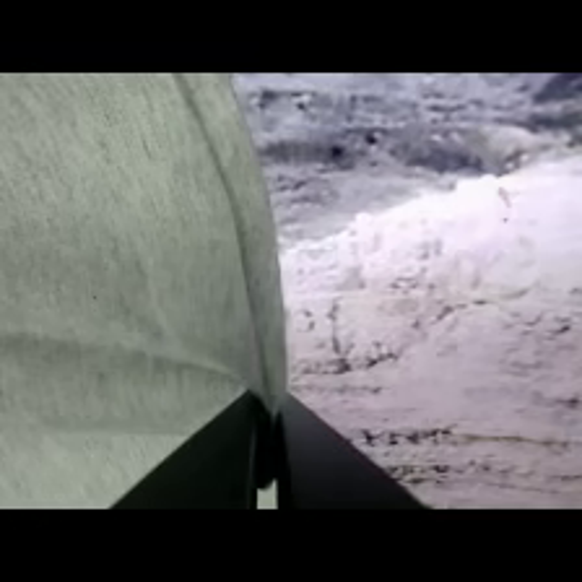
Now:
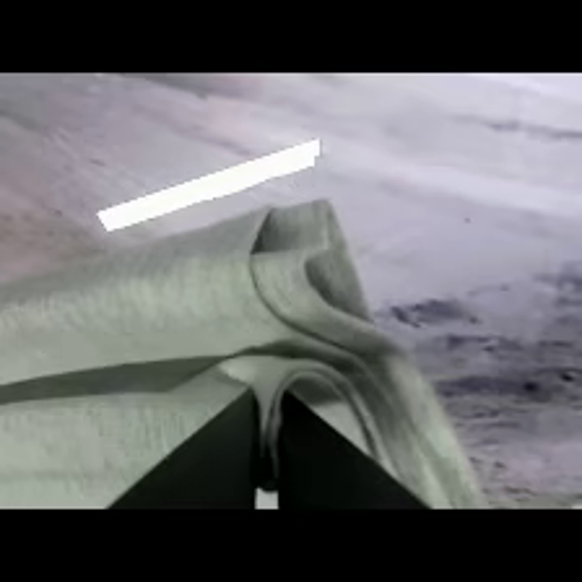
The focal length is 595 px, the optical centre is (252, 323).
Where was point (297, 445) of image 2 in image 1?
on the gripper
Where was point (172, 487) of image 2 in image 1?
on the gripper
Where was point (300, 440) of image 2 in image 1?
on the gripper
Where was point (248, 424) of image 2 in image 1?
on the gripper
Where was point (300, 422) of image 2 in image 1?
on the gripper
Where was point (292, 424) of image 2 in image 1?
on the gripper
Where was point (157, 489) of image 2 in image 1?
on the gripper
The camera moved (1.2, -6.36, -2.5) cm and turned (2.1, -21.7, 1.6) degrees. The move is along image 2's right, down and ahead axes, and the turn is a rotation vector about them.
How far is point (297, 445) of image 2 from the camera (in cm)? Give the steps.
Match in image 1: it moves with the camera, so can't triangulate
Estimated depth: about 12.5 cm
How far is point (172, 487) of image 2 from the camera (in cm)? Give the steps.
Match in image 1: it moves with the camera, so can't triangulate
Estimated depth: about 10.4 cm
